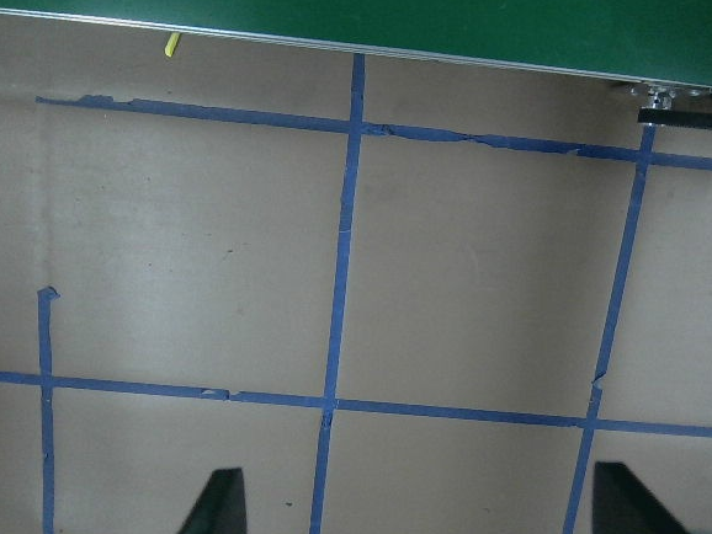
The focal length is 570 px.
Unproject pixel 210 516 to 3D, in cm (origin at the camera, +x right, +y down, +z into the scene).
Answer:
(-3.1, 5.3, 12.2)

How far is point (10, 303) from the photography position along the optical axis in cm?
49.3

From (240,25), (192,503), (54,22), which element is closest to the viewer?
(240,25)

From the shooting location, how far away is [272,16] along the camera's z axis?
1.224 ft

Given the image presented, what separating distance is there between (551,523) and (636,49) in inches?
16.76

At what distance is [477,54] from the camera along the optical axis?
0.377 m

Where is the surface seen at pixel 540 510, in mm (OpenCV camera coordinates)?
(176, 232, 536)

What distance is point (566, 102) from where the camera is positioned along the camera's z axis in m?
0.455

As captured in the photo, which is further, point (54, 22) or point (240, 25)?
point (54, 22)

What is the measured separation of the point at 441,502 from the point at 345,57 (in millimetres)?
407

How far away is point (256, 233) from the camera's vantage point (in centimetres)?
47.9

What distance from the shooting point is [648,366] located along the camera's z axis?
1.655ft

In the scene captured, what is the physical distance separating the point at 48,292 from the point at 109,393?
4.00 inches

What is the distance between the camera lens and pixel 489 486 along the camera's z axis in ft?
1.742

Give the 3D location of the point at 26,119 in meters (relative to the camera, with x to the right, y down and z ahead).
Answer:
(-0.261, -0.117, 0.459)

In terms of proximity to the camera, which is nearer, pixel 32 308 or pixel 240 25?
pixel 240 25

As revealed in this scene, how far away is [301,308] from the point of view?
49.3 cm

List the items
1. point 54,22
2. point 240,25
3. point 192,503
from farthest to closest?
point 192,503 > point 54,22 > point 240,25

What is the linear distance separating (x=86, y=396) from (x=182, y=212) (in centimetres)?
19.0

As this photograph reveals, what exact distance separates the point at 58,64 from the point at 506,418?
47.8 centimetres

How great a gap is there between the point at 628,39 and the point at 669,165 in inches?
5.36

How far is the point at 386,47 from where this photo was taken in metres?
0.377

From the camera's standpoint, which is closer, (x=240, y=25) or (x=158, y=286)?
(x=240, y=25)
